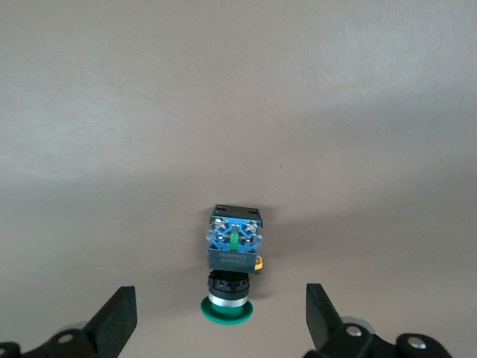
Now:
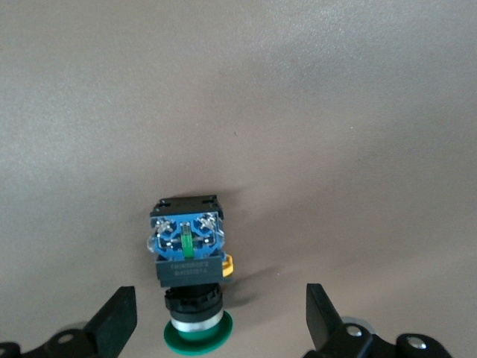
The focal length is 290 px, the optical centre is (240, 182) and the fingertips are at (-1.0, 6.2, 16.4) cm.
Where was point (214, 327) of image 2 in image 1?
[239, 307]
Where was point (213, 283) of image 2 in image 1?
[246, 273]
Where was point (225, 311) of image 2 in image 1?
[248, 300]
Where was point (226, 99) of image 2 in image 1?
[279, 141]
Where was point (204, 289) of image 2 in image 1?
[239, 276]
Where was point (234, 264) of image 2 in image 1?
[263, 263]
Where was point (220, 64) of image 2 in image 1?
[279, 115]
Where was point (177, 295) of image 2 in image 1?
[218, 277]
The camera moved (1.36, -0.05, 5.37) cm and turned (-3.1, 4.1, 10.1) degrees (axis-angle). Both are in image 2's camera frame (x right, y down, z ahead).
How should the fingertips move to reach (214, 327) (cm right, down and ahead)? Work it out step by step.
Same point in image 1: (239, 307)
Lens distortion: small
With the camera's turn undone = (239, 307) rotated by (3.1, -4.1, -10.1) degrees = (239, 289)
Disparity in y = 289 − 327 = -38 px
Pixels from centre = 289 − 182 = 107 px
Depth = (focal length × move down − pixels from centre × move ahead) ÷ disparity = (290 × (-0.05) − 107 × 5.37) ÷ (-38) = (-14.5 − 574.59) ÷ (-38) = -589.09 ÷ (-38) = 15.5 cm
Right of the camera = (x − centre x) × depth ÷ focal length = (214 − 240) × 15.5 ÷ 290 = -1.4 cm
Down from the camera = (y − centre y) × depth ÷ focal length = (327 − 182) × 15.5 ÷ 290 = 7.8 cm
From the fingertips = (right, down, depth) − fingertips = (-1.4, 7.8, 15.5) − (-1.0, 6.2, 16.4) = (-0.4, 1.6, -0.9) cm
Would closing now pinch that exact spot? maybe
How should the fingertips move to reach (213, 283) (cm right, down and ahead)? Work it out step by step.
Same point in image 1: (246, 273)
Lens distortion: small
With the camera's turn undone = (246, 273) rotated by (3.1, -4.1, -10.1) degrees = (240, 255)
Disparity in y = 255 − 283 = -28 px
Pixels from centre = 255 − 182 = 73 px
Depth = (focal length × move down − pixels from centre × move ahead) ÷ disparity = (290 × (-0.05) − 73 × 5.37) ÷ (-28) = (-14.5 − 392.01) ÷ (-28) = -406.51 ÷ (-28) = 14.5 cm
Right of the camera = (x − centre x) × depth ÷ focal length = (213 − 240) × 14.5 ÷ 290 = -1.4 cm
Down from the camera = (y − centre y) × depth ÷ focal length = (283 − 182) × 14.5 ÷ 290 = 5.0 cm
From the fingertips = (right, down, depth) − fingertips = (-1.4, 5.0, 14.5) − (-1.0, 6.2, 16.4) = (-0.4, -1.2, -1.9) cm
Would closing now pinch that exact spot? maybe
